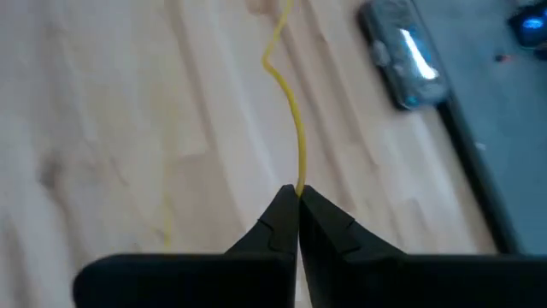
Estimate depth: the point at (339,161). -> about 31.0 cm
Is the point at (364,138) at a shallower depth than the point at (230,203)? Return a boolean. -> false
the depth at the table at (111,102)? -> about 23.7 cm
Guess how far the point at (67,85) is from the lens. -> about 22.7 cm
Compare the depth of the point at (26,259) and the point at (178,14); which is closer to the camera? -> the point at (26,259)
